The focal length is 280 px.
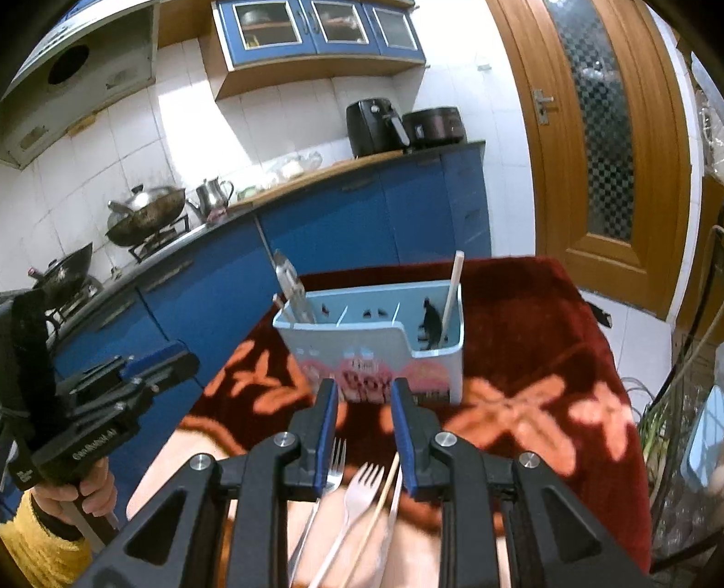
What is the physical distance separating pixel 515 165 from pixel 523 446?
1.450m

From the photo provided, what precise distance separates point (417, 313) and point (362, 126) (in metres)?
1.128

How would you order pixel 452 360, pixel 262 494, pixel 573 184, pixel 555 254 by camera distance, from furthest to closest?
1. pixel 555 254
2. pixel 573 184
3. pixel 452 360
4. pixel 262 494

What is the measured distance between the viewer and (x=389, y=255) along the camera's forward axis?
107.0cm

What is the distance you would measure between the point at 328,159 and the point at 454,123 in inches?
26.72

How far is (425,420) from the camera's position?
0.088 m

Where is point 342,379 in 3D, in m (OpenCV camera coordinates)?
(-0.021, 0.091, 0.292)

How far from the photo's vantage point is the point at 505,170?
126.1 cm

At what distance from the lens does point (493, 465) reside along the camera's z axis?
0.218 feet

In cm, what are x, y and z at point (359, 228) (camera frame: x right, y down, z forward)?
(-0.8, -22.5, 95.5)

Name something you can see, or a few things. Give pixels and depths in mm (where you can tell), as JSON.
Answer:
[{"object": "metal fork", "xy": [334, 465]}, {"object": "white plastic fork", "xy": [357, 492], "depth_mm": 200}, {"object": "air fryer", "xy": [375, 126], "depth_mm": 1092}, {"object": "wooden chopstick", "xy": [380, 506], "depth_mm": 186}, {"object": "light blue utensil holder", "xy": [375, 350], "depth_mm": 253}, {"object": "red flowered cloth", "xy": [522, 410], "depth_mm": 229}]

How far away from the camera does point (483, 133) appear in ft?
4.045

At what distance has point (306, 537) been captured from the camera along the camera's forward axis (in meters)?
0.172

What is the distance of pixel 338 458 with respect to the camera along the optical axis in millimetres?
242

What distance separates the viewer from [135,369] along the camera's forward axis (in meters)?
0.154

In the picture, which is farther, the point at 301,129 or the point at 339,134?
the point at 339,134

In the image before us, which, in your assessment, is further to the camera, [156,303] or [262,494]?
[156,303]

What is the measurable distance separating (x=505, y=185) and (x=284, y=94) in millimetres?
1228
